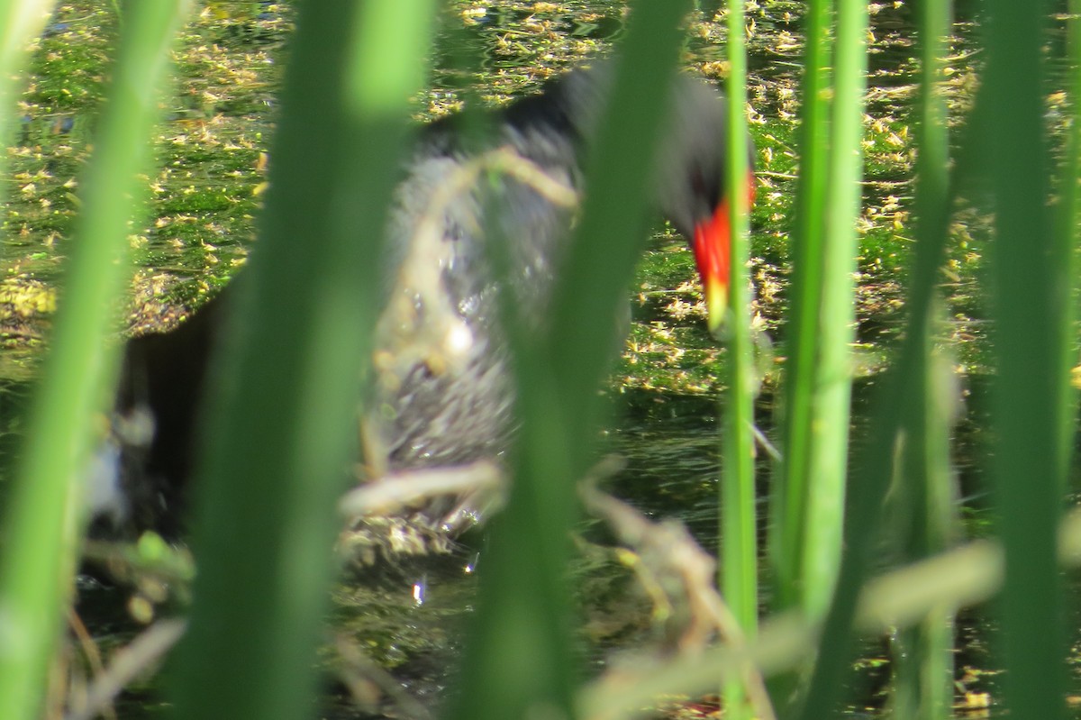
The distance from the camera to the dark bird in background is sixty-two centimetres.
